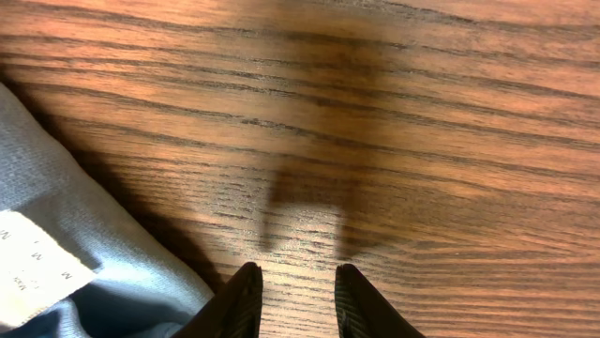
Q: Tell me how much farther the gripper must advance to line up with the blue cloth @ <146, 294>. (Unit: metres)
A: Looks like 0.006 metres.
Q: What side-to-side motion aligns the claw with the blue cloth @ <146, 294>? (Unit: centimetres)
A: Something like 5.3 centimetres left.
